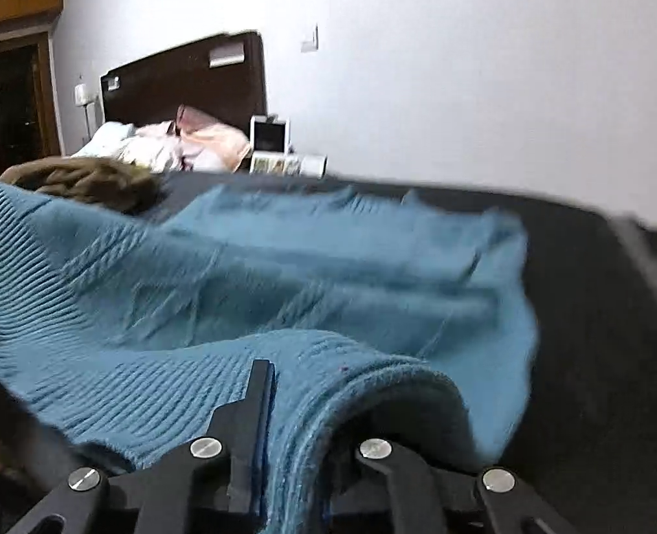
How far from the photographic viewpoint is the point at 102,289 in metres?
0.239

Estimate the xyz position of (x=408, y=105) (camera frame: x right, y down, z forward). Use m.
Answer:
(0.265, -0.513, 1.184)

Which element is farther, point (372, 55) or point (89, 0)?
point (89, 0)

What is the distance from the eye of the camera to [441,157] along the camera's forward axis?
1.186 metres

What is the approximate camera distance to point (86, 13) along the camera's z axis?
7.541 feet

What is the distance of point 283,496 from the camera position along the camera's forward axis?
0.070 m

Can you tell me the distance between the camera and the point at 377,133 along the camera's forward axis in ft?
4.244

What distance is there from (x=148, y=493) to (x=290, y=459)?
0.098ft

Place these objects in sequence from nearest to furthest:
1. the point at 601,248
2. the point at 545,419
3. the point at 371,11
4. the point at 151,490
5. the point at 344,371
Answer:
the point at 151,490, the point at 344,371, the point at 545,419, the point at 601,248, the point at 371,11

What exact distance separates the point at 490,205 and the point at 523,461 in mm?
469

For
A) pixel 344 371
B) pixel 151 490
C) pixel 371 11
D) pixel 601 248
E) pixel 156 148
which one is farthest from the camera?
pixel 156 148

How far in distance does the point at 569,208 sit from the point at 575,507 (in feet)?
1.834

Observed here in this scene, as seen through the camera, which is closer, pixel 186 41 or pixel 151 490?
pixel 151 490

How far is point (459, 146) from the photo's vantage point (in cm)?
113.3

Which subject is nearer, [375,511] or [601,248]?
[375,511]

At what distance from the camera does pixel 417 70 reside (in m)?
1.116

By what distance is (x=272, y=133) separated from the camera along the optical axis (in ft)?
4.374

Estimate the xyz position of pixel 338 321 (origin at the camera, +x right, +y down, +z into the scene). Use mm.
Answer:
(8, 41, 300)

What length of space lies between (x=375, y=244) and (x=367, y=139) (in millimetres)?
991

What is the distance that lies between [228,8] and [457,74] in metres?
1.089

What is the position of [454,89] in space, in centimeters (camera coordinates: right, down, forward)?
(38.8, -52.9, 106.6)

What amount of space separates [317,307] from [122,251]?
150 mm

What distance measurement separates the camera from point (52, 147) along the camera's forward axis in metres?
3.458
